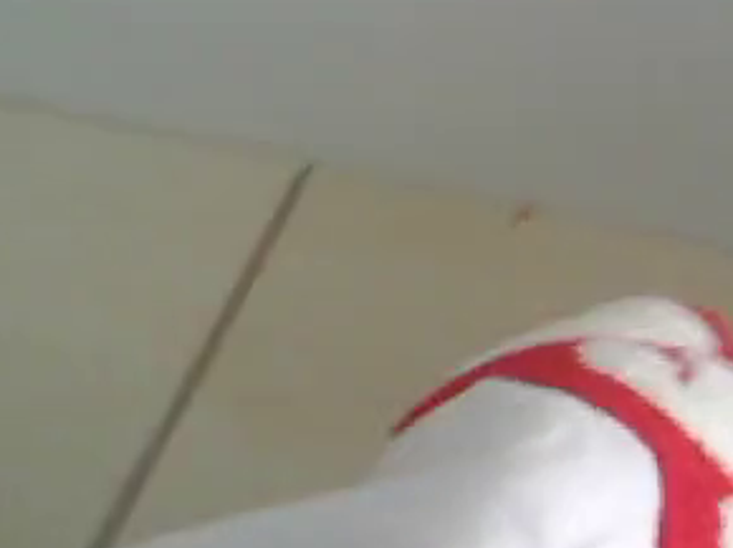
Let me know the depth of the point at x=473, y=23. 54.8 centimetres
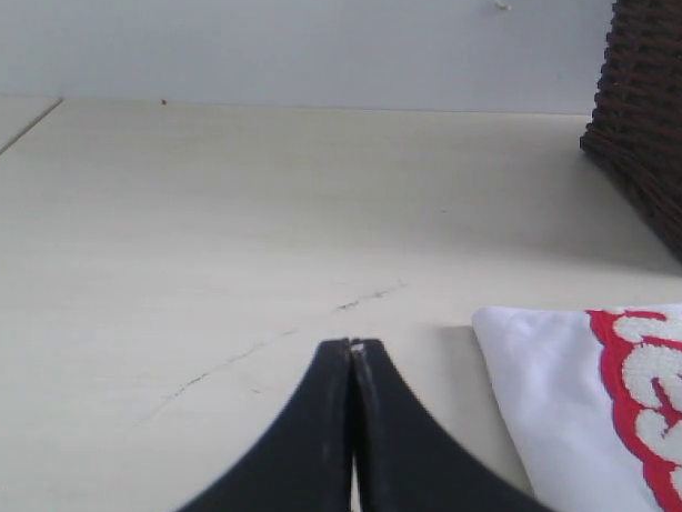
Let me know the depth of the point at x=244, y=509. 6.2 centimetres
